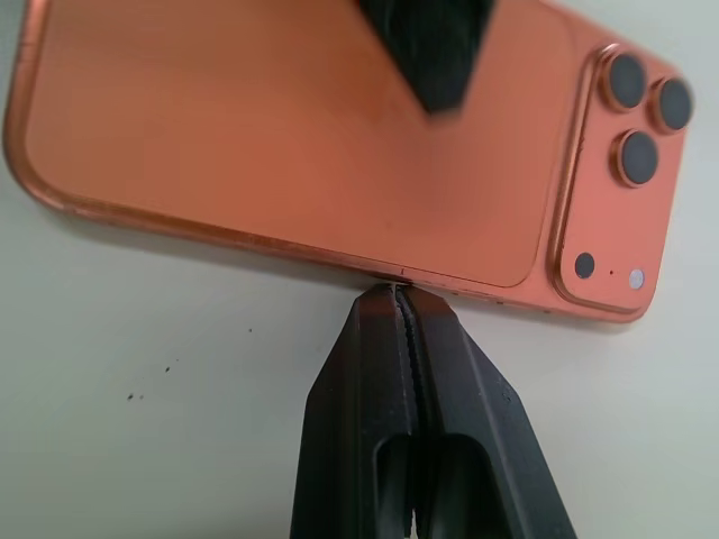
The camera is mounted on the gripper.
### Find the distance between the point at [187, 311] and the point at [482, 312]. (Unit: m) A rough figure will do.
Approximately 0.07 m

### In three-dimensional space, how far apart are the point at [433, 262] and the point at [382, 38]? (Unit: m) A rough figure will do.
Approximately 0.05 m

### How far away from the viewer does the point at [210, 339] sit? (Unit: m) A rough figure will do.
Approximately 0.09 m

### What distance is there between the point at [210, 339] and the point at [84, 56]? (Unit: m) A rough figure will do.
Approximately 0.05 m

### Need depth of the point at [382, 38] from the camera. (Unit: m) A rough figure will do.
Approximately 0.07 m

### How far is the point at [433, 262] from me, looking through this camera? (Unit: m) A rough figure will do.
Approximately 0.10 m

